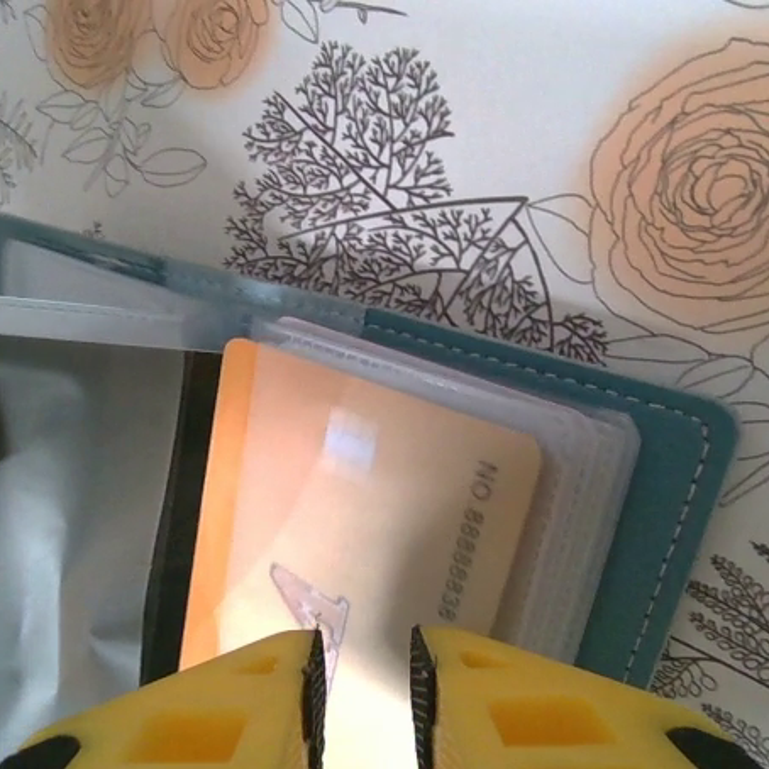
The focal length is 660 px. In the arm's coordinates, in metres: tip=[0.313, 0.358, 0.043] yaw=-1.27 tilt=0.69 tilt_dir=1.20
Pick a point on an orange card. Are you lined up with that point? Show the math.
Orange card: pixel (373, 492)
Where the gripper would land if lowered straight down: (396, 640)
Offset right in the image ~ -0.001 m
Offset up in the image ~ 0.022 m
Image right, in the arm's axes = (cos(yaw), sin(yaw)) = (cos(-1.27), sin(-1.27)) = (0.296, -0.955)
Image up, in the arm's axes = (-sin(yaw), cos(yaw)) = (0.955, 0.296)
Move = offset right * image right + offset up * image up = -0.001 * (0.296, -0.955) + 0.022 * (0.955, 0.296) = (0.021, 0.007) m
Target = tip + move = (0.313, 0.358) + (0.021, 0.007) = (0.334, 0.365) m
Length of the move = sqrt(0.021**2 + 0.007**2) = 0.022 m
Lined up (within 0.02 m)? 0.022 >= 0.02, so no
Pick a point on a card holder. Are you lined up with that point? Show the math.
Card holder: pixel (661, 508)
Where the gripper would land if lowered straight down: (396, 640)
Offset right in the image ~ 0.034 m
Offset up in the image ~ 0.020 m
Image right, in the arm's axes = (cos(yaw), sin(yaw)) = (cos(-1.27), sin(-1.27)) = (0.296, -0.955)
Image up, in the arm's axes = (-sin(yaw), cos(yaw)) = (0.955, 0.296)
Move = offset right * image right + offset up * image up = 0.034 * (0.296, -0.955) + 0.020 * (0.955, 0.296) = (0.029, -0.027) m
Target = tip + move = (0.313, 0.358) + (0.029, -0.027) = (0.342, 0.331) m
Length of the move = sqrt(0.029**2 + (-0.027)**2) = 0.040 m
Lined up (within 0.02 m)? 0.040 >= 0.02, so no
